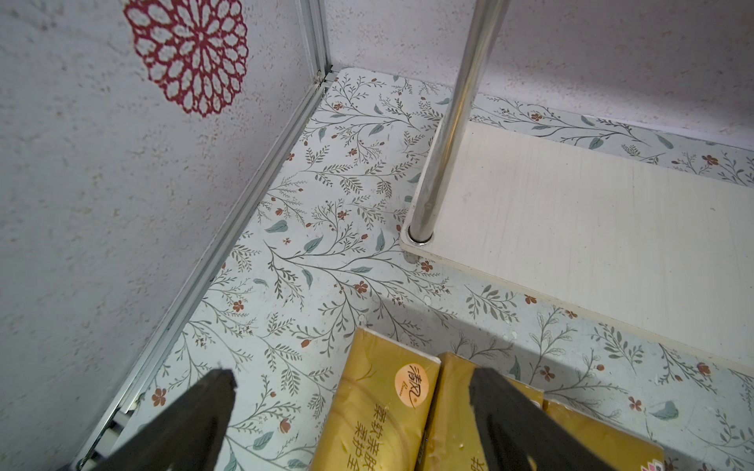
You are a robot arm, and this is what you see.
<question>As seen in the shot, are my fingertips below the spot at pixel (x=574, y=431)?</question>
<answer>No.</answer>
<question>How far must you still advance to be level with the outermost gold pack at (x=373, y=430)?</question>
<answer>About 6.1 centimeters.</answer>
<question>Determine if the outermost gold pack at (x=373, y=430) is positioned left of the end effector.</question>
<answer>No.</answer>
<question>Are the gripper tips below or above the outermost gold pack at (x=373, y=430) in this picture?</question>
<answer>Above.</answer>
